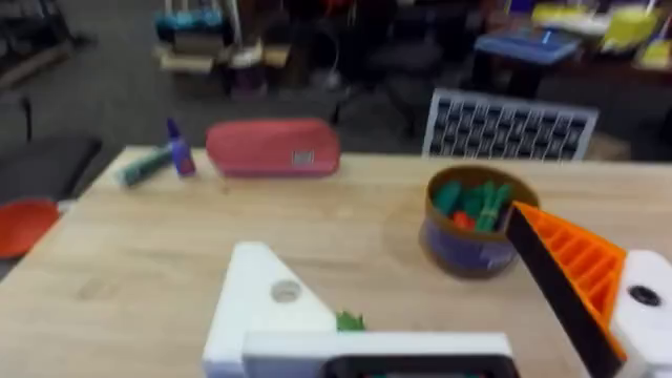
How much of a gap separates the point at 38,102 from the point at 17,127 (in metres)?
0.455

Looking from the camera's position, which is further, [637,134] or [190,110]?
[190,110]

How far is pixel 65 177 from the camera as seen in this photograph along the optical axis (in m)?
1.233

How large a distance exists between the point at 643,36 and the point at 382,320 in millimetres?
1596

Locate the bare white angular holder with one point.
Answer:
(257, 299)

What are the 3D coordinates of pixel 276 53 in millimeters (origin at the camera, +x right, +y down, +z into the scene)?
(-483, -1197, 3274)

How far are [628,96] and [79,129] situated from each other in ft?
13.992

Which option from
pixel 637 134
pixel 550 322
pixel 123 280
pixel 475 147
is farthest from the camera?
pixel 637 134

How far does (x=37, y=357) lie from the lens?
1.430 ft

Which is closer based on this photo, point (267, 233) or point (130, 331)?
point (130, 331)

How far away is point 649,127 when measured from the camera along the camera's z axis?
260.0cm

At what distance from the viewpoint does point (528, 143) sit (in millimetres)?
1611

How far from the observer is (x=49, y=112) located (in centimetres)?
316.2

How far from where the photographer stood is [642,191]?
2.093 ft

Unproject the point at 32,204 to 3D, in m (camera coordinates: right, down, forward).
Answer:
(-0.636, 0.024, 0.807)

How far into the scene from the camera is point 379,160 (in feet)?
2.396

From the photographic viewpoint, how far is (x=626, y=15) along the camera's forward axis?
4.583ft

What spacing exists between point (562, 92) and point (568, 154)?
185.5cm
